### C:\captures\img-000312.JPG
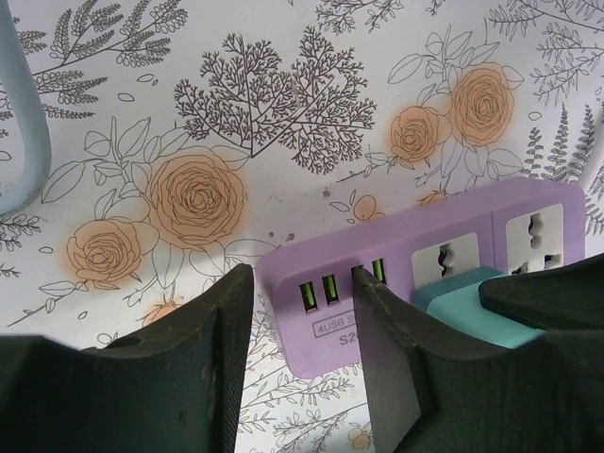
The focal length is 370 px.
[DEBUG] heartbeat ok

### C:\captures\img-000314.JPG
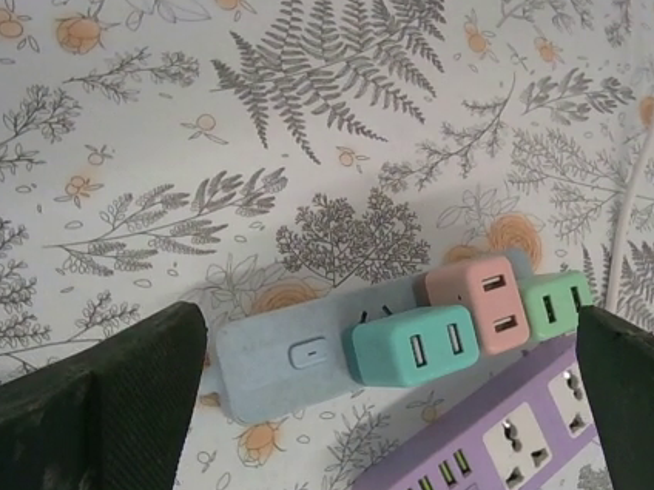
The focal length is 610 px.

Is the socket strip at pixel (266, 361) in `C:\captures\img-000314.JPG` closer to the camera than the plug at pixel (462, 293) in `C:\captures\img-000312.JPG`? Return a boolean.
false
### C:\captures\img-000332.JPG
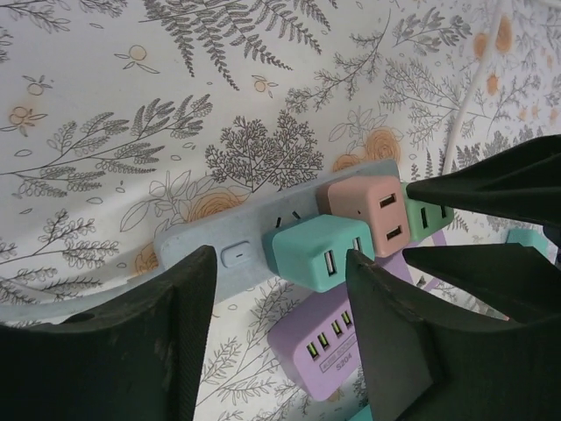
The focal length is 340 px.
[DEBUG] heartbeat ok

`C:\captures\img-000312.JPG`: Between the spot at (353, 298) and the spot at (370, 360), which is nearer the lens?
spot at (370, 360)
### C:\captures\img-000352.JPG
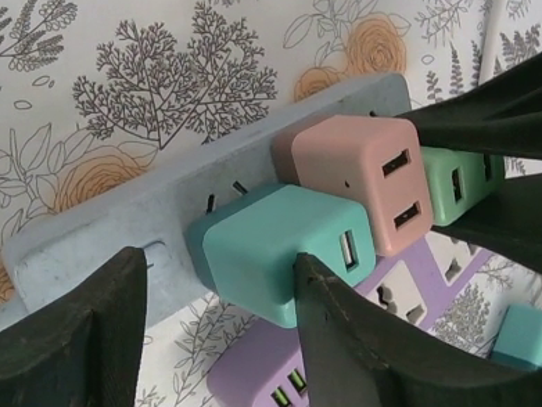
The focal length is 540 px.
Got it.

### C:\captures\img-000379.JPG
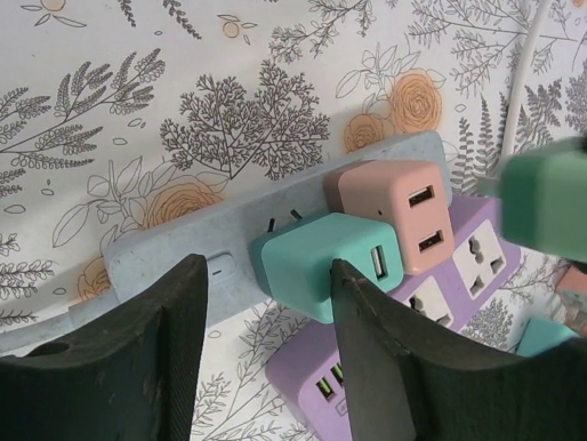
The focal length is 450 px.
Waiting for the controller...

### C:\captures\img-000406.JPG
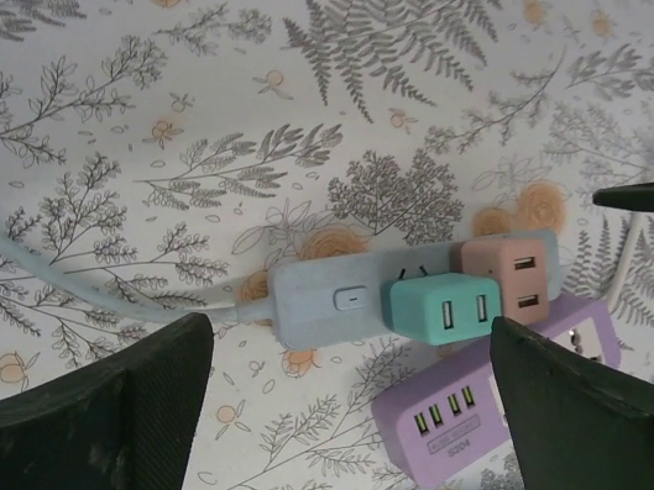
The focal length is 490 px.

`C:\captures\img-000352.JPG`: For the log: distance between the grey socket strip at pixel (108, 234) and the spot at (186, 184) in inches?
1.2
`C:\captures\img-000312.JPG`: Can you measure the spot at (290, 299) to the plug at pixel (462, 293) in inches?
2.7
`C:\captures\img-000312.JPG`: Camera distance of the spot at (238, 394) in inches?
4.7
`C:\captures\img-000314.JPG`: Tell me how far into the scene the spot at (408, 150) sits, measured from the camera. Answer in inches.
13.2
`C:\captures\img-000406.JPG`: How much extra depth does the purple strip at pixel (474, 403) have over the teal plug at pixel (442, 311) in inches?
2.1
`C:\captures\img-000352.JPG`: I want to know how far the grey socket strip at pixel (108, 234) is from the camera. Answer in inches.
6.5
